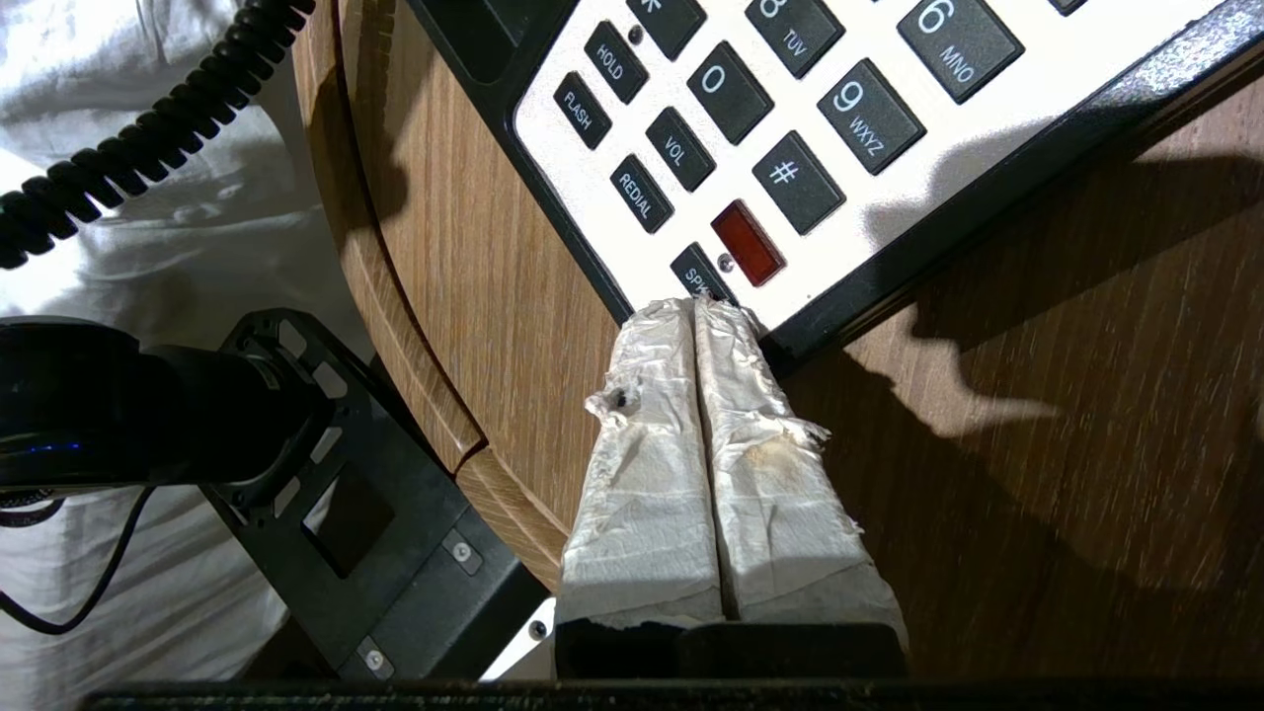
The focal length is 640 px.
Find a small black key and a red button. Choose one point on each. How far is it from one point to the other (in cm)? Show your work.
Small black key: pixel (959, 38), depth ≈ 10.3 cm
Red button: pixel (735, 225), depth ≈ 13.3 cm
Difference in the image plane ≈ 4.1 cm
Depth difference = 13.3 - 10.3 = 3.0 cm
Total distance = √(difference in the image plane² + depth difference²) = √(4.1² + 3.0²) = 5.1 cm
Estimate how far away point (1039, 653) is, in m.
0.137
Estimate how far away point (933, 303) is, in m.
0.137
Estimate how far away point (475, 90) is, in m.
0.166
